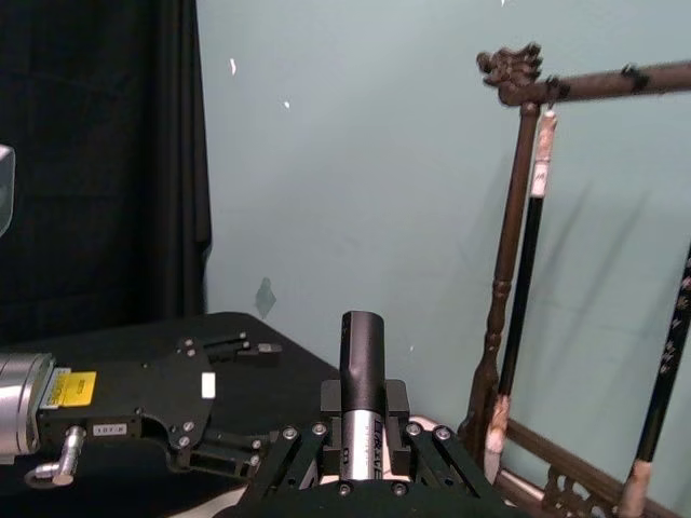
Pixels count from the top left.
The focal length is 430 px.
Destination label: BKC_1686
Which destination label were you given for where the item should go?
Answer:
BKC_1686
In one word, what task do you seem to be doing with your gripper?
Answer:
Holding
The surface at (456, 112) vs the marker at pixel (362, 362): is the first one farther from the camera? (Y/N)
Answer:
Y
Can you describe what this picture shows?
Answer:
A gripper holds a black and silver cylindrical object upright, with another robot arm by a black table on the left, and a carved wooden rack with hanging brushes against a pale blue-green wall on the right.
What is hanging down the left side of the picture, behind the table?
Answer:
A black curtain
